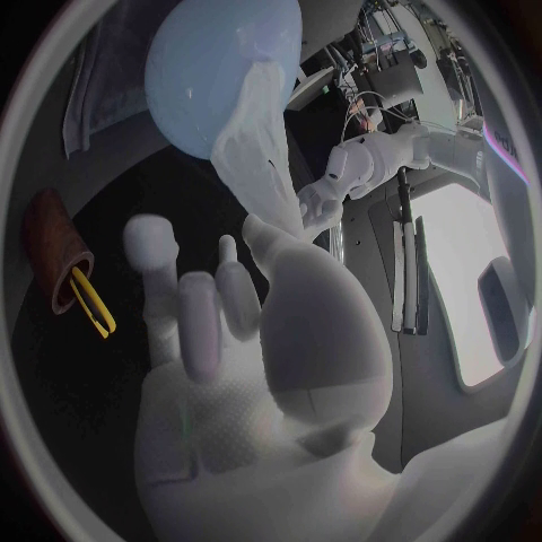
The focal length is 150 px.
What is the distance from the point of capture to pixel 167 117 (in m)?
0.10

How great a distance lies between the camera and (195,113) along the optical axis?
0.10 meters

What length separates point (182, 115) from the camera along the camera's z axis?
100mm

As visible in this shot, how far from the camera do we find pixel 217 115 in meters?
0.10
